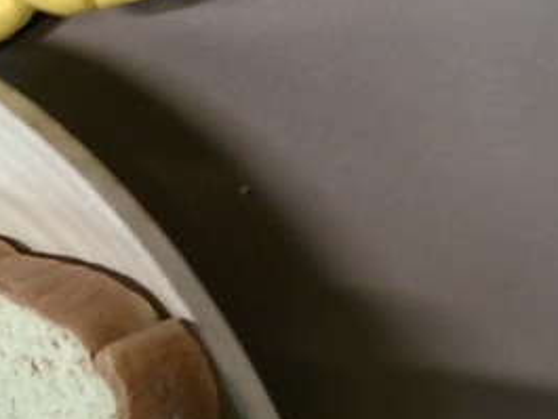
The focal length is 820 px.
the point at column 293, row 137 depth (from camera) (centimetres): 18.9
the point at column 186, row 365 depth value (centimetres): 14.6
distance the point at column 516, row 348 to the point at column 93, row 83 (centimetres): 12.7
the point at column 516, row 348 depth estimate (centimetres): 17.5
depth to the point at column 264, row 232 (centimetres): 20.2
